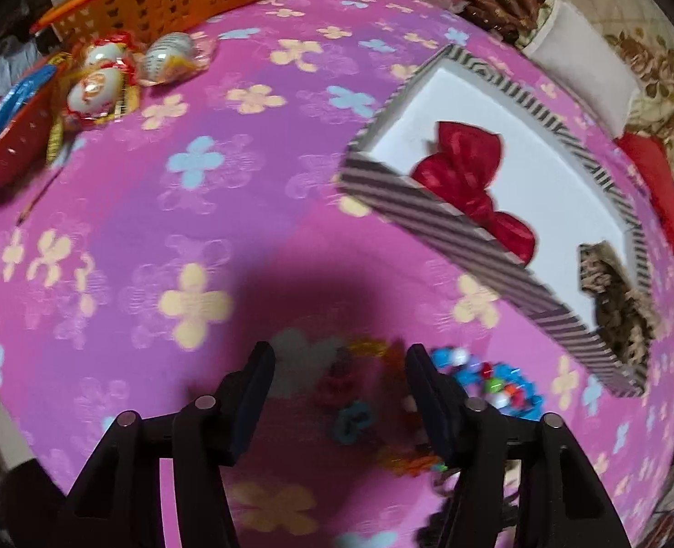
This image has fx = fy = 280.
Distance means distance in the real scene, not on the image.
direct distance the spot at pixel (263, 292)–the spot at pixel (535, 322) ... 17 cm.
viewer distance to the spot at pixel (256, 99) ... 18 cm.
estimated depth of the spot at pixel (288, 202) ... 15 cm.
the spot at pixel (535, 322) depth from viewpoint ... 15 cm.
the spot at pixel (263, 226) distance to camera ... 15 cm.
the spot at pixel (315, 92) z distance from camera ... 19 cm.
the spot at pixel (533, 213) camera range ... 19 cm.
